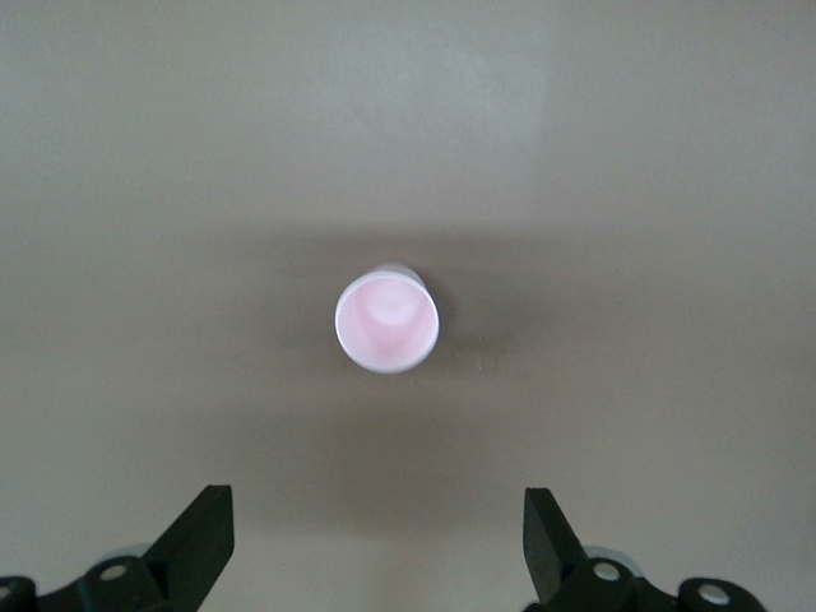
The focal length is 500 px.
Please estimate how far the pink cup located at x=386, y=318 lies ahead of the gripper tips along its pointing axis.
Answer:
27.3 centimetres
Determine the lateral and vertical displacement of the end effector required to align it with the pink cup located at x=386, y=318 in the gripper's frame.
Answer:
1.2 centimetres left / 3.3 centimetres up
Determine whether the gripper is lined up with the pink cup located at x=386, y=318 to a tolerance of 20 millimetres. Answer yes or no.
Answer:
no
